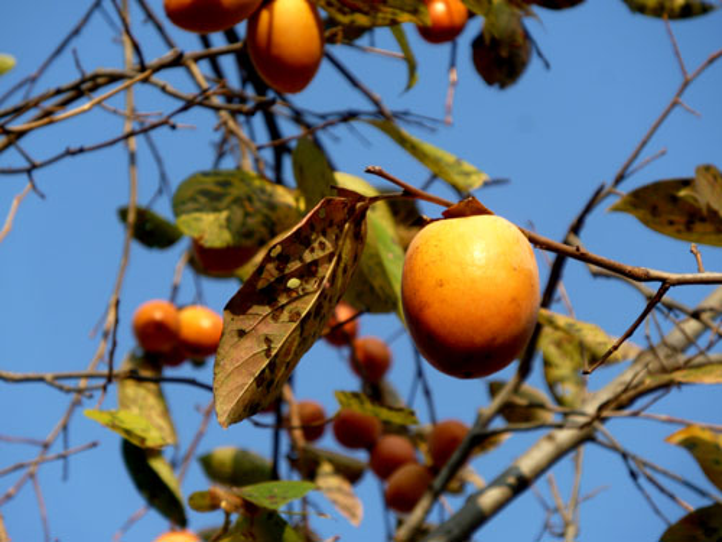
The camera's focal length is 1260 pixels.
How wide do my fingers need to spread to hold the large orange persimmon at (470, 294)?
~0.06 metres.

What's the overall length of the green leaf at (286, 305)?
~0.12 metres.

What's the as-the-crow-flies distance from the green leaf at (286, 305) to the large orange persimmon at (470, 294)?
~0.08 metres.

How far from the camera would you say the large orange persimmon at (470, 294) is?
~0.54 metres.

